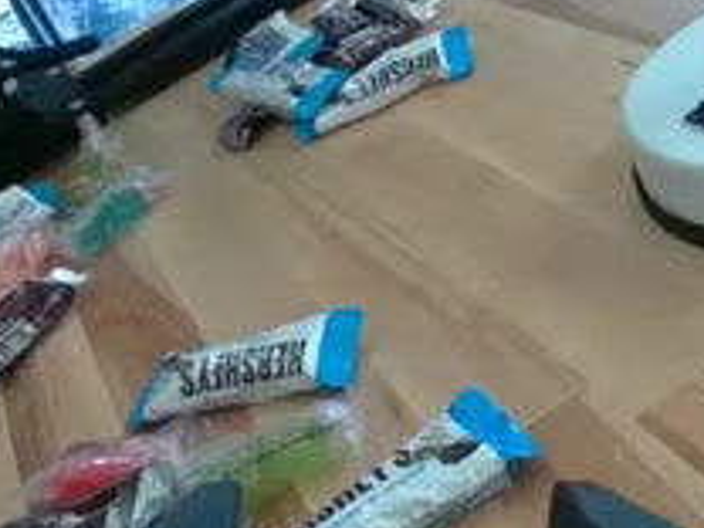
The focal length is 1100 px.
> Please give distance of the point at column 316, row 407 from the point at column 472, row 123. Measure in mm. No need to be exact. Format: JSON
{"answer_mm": 185}
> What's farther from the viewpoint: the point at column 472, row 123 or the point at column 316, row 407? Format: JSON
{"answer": "point at column 472, row 123"}
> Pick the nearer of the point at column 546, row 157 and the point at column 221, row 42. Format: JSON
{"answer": "point at column 546, row 157"}
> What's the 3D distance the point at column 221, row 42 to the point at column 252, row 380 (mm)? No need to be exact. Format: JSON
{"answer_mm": 416}
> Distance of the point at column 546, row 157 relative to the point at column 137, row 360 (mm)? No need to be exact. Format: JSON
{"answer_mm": 184}
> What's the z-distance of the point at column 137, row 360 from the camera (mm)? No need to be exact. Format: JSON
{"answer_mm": 446}
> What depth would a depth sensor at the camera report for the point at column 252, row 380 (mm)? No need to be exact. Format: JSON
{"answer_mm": 378}
